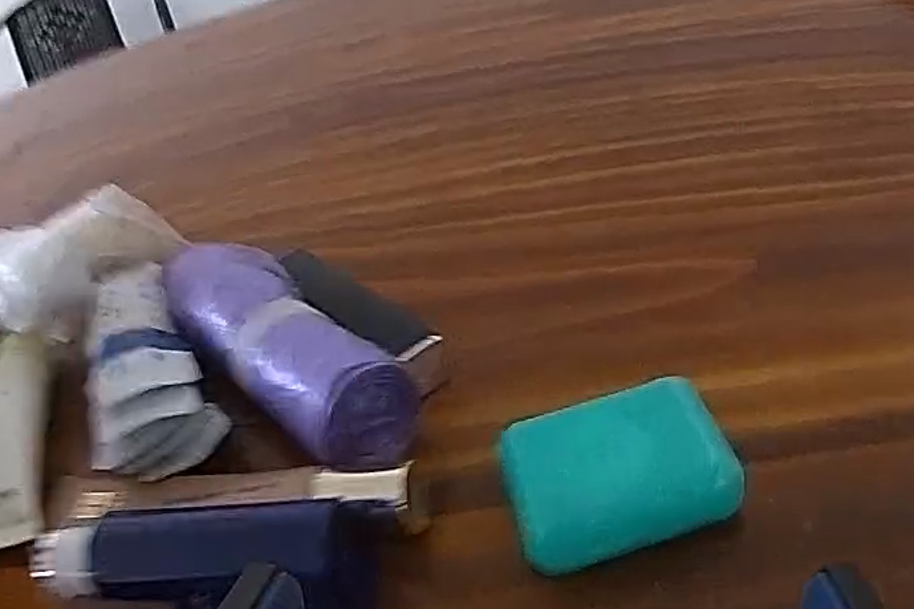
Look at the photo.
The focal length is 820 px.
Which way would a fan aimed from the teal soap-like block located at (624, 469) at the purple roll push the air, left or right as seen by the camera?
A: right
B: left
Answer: B: left
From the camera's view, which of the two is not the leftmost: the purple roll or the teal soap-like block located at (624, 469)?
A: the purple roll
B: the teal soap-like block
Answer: B: the teal soap-like block
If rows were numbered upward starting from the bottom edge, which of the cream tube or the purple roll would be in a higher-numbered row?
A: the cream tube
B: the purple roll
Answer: B: the purple roll
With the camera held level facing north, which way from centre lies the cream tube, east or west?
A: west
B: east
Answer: A: west
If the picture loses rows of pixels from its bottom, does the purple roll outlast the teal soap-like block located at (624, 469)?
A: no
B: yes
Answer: B: yes
